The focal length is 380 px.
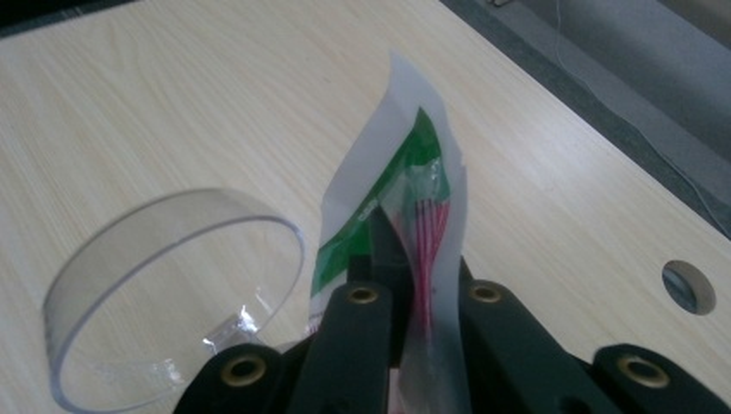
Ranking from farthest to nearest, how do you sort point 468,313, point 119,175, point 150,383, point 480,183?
1. point 480,183
2. point 119,175
3. point 150,383
4. point 468,313

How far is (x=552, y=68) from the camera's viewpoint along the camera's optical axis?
4.374 ft

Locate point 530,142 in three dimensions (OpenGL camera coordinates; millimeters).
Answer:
(165, 64, -373)

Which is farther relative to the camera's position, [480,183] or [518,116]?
[518,116]

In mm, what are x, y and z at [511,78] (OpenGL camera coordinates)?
(162, 142, -413)

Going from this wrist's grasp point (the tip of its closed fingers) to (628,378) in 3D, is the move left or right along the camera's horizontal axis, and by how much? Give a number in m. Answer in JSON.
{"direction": "right", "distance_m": 0.029}

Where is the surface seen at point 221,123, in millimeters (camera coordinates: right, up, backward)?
(-124, 72, -324)

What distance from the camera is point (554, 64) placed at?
4.399 feet

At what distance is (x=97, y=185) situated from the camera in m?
0.281

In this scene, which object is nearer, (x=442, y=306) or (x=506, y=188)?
(x=442, y=306)

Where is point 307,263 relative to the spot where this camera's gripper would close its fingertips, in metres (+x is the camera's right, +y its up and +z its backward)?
(-0.051, -0.036, -0.168)

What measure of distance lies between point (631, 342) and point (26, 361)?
0.420 meters

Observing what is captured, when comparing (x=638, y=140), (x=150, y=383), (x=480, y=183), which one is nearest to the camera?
(x=150, y=383)

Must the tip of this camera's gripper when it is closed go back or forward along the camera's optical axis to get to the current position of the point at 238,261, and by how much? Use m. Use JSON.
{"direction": "forward", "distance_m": 0.161}

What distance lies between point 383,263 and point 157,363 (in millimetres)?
221

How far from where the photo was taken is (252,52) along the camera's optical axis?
14.45 inches

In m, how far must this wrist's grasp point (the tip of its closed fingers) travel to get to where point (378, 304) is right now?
0.045

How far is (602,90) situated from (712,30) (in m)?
0.307

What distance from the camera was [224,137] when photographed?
319 mm

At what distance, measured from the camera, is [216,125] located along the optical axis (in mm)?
323

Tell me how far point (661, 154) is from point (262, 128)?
140.2 cm

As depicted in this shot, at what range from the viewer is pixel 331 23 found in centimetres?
40.5

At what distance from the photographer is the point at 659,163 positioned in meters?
1.208

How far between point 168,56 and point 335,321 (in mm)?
373

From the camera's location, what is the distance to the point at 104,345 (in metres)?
0.234

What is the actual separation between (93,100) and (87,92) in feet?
0.037

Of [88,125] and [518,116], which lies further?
[518,116]
